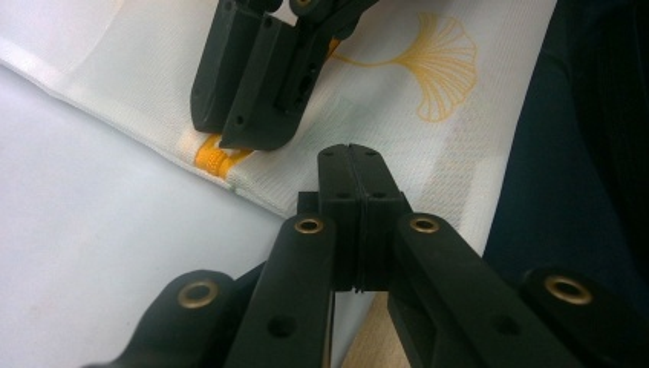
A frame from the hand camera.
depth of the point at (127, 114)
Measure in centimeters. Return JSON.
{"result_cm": 12.1}
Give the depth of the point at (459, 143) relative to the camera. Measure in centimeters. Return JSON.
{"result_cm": 11.8}
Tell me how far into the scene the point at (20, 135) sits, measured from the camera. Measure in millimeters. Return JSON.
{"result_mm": 118}
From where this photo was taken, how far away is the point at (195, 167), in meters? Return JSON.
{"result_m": 0.108}
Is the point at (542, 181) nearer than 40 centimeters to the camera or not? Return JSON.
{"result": true}
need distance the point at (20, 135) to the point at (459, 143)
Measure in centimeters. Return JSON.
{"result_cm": 15.8}
